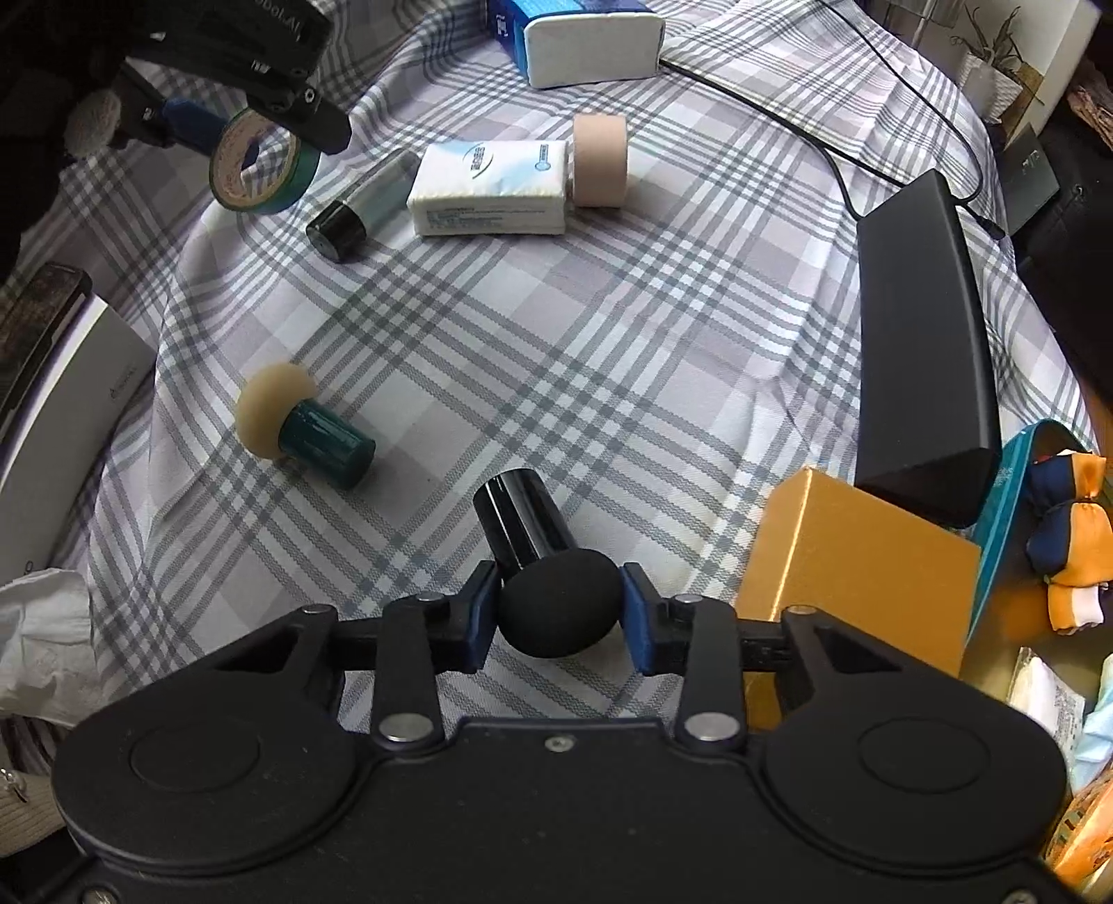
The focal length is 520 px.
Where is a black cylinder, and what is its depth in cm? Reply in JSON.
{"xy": [519, 516], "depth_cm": 13.6}
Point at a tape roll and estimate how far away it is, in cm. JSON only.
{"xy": [597, 136], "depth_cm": 20.5}
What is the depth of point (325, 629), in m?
0.08
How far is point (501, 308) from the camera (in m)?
0.22
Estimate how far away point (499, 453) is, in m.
0.20
